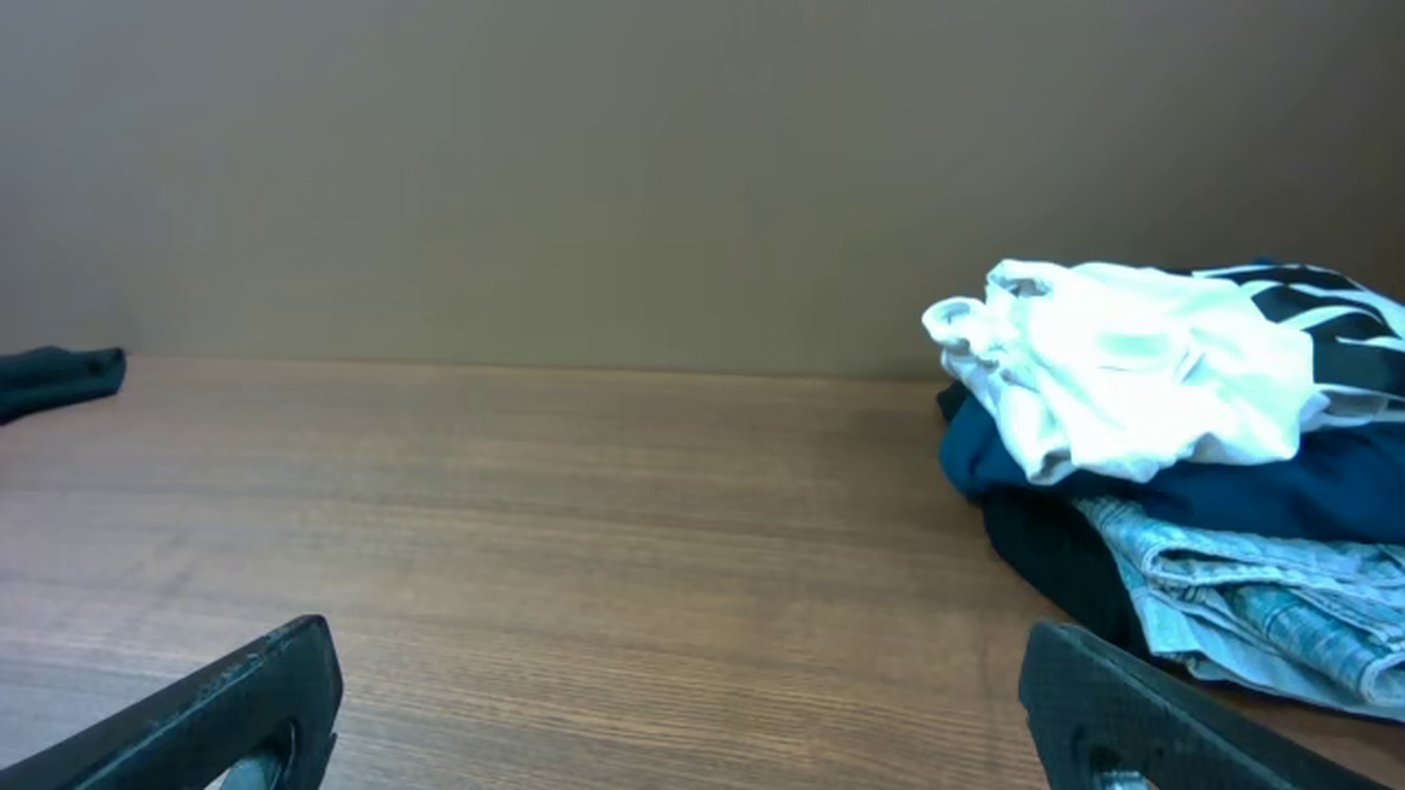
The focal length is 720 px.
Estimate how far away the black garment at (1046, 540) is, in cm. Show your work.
Real size ≈ 10.8 cm
Endpoints: (993, 491), (1141, 626)
Size in the image = √((1141 - 993)² + (626 - 491)²) = 200 px
Depth = focal length · real size / size in the image = 720 · 10.8 / 200 = 38.9 cm
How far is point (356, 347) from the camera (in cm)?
69.8
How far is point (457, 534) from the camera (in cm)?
43.8
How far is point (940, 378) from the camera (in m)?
0.603
